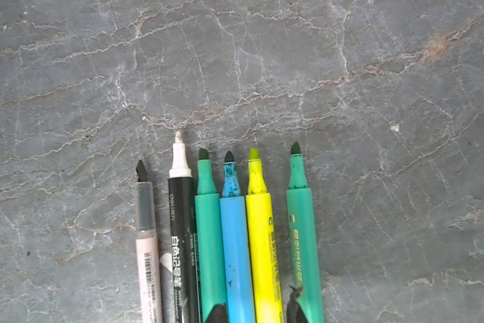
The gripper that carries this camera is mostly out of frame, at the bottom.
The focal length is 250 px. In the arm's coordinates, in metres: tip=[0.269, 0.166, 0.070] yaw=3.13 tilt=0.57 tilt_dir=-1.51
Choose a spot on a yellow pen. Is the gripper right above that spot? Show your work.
Yellow pen: at (263, 255)
Where the gripper would land: (255, 281)
Gap right in the image ≈ 0.004 m
Gap up in the image ≈ 0.013 m
Image right, in the arm's axes = (cos(yaw), sin(yaw)) = (cos(3.13), sin(3.13)) = (-1.000, 0.012)
Image up, in the arm's axes = (-sin(yaw), cos(yaw)) = (-0.012, -1.000)
Move = gap right × image right + gap up × image up = 0.004 × (-1.000, 0.012) + 0.013 × (-0.012, -1.000) = (-0.004, -0.013) m
Target = tip + move = (0.269, 0.166) + (-0.004, -0.013) = (0.265, 0.153) m
Length of the move = √((-0.004)² + (-0.013)²) = 0.014 m
Lined up (within 0.02 m)? 0.014 < 0.02, so yes
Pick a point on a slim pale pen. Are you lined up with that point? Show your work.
Slim pale pen: at (150, 289)
Where the gripper would land: (255, 281)
Gap right in the image ≈ -0.061 m
Gap up in the image ≈ -0.006 m
Image right, in the arm's axes = (cos(yaw), sin(yaw)) = (cos(3.13), sin(3.13)) = (-1.000, 0.012)
Image up, in the arm's axes = (-sin(yaw), cos(yaw)) = (-0.012, -1.000)
Move = gap right × image right + gap up × image up = -0.061 × (-1.000, 0.012) + (-0.006) × (-0.012, -1.000) = (0.061, 0.005) m
Target = tip + move = (0.269, 0.166) + (0.061, 0.005) = (0.330, 0.171) m
Length of the move = √(0.061² + 0.005²) = 0.061 m
Lined up (within 0.02 m)? 0.061 ≥ 0.02, so no
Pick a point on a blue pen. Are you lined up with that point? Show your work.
Blue pen: at (236, 262)
Where the gripper would land: (255, 281)
Gap right in the image ≈ -0.011 m
Gap up in the image ≈ 0.010 m
Image right, in the arm's axes = (cos(yaw), sin(yaw)) = (cos(3.13), sin(3.13)) = (-1.000, 0.012)
Image up, in the arm's axes = (-sin(yaw), cos(yaw)) = (-0.012, -1.000)
Move = gap right × image right + gap up × image up = -0.011 × (-1.000, 0.012) + 0.010 × (-0.012, -1.000) = (0.011, -0.010) m
Target = tip + move = (0.269, 0.166) + (0.011, -0.010) = (0.280, 0.156) m
Length of the move = √(0.011² + (-0.010)²) = 0.015 m
Lined up (within 0.02 m)? 0.015 < 0.02, so yes
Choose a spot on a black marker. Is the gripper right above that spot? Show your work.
Black marker: at (182, 250)
Where the gripper would land: (255, 281)
Gap right in the image ≈ -0.041 m
Gap up in the image ≈ 0.016 m
Image right, in the arm's axes = (cos(yaw), sin(yaw)) = (cos(3.13), sin(3.13)) = (-1.000, 0.012)
Image up, in the arm's axes = (-sin(yaw), cos(yaw)) = (-0.012, -1.000)
Move = gap right × image right + gap up × image up = -0.041 × (-1.000, 0.012) + 0.016 × (-0.012, -1.000) = (0.041, -0.016) m
Target = tip + move = (0.269, 0.166) + (0.041, -0.016) = (0.310, 0.150) m
Length of the move = √(0.041² + (-0.016)²) = 0.044 m
Lined up (within 0.02 m)? 0.044 ≥ 0.02, so no
